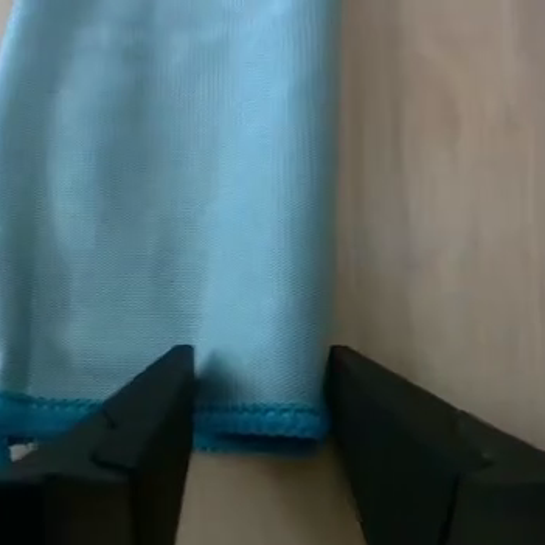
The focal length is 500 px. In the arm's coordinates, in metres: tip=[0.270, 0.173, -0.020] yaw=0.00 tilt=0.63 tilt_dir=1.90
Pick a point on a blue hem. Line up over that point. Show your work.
Blue hem: at (239, 427)
Where the gripper would land: (270, 371)
Gap right in the picture ~ -0.005 m
Gap up in the picture ~ -0.011 m
Picture right, in the arm's axes = (cos(yaw), sin(yaw)) = (cos(0.00), sin(0.00)) = (1.000, 0.000)
Picture up, in the arm's axes = (-sin(yaw), cos(yaw)) = (0.000, 1.000)
Move = gap right * picture right + gap up * picture up = -0.005 * (1.000, 0.000) + (-0.011) * (0.000, 1.000) = (-0.005, -0.011) m
New position = tip + move = (0.270, 0.173) + (-0.005, -0.011) = (0.265, 0.162) m
Distance to move = sqrt((-0.005)**2 + (-0.011)**2) = 0.012 m
Lined up before moving (within 0.02 m)? 0.012 < 0.02, so yes
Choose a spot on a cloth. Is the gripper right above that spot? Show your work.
Cloth: at (146, 235)
Where the gripper would land: (270, 371)
Gap right in the picture ~ -0.028 m
Gap up in the picture ~ 0.032 m
Picture right, in the arm's axes = (cos(yaw), sin(yaw)) = (cos(0.00), sin(0.00)) = (1.000, 0.000)
Picture up, in the arm's axes = (-sin(yaw), cos(yaw)) = (0.000, 1.000)
Move = gap right * picture right + gap up * picture up = -0.028 * (1.000, 0.000) + 0.032 * (0.000, 1.000) = (-0.028, 0.032) m
New position = tip + move = (0.270, 0.173) + (-0.028, 0.032) = (0.242, 0.205) m
Distance to move = sqrt((-0.028)**2 + 0.032**2) = 0.043 m
Lined up (within 0.02 m)? 0.043 >= 0.02, so no
